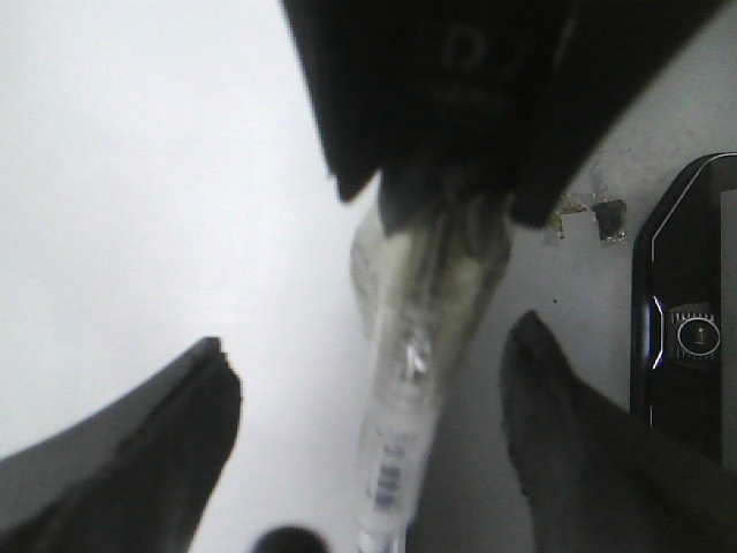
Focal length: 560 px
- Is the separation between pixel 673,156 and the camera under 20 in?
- No.
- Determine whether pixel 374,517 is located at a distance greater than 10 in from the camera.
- No.
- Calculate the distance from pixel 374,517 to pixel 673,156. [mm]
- About 1010 mm apart.
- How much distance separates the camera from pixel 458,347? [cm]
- Around 9.7 cm.
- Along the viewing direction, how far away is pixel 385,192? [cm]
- 7.9 cm.
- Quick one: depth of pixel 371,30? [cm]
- Approximately 6.1 cm.
